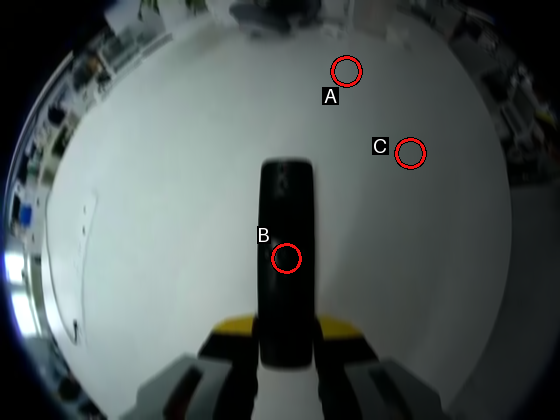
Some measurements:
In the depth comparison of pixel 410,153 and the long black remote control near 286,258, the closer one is the long black remote control near 286,258.
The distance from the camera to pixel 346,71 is 15.7 cm.
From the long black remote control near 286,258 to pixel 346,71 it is 22.3 cm.
